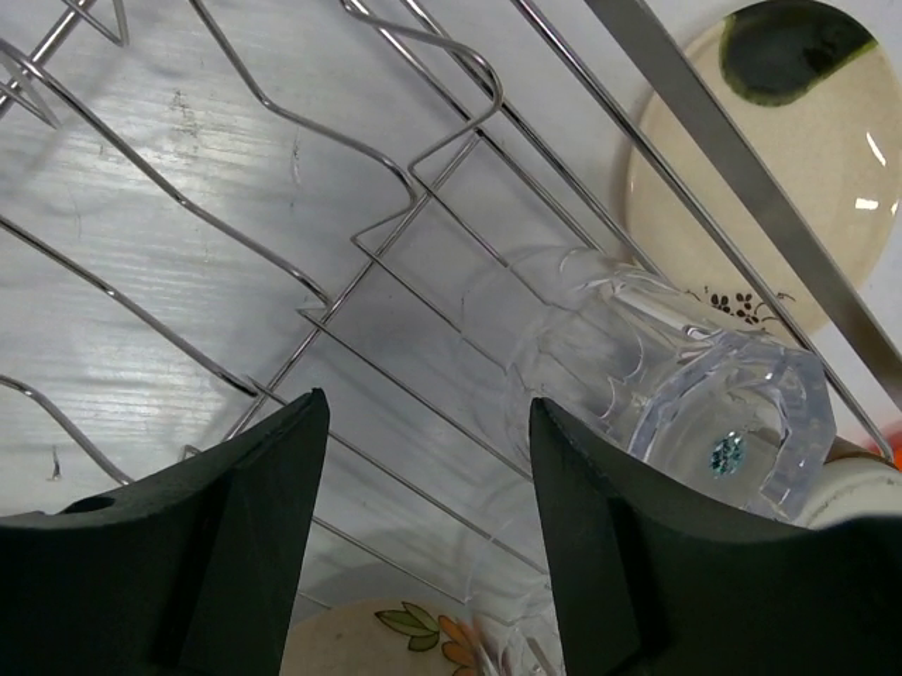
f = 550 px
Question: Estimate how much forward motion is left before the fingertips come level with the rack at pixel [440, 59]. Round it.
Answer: 13 cm

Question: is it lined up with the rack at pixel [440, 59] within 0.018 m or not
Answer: nope

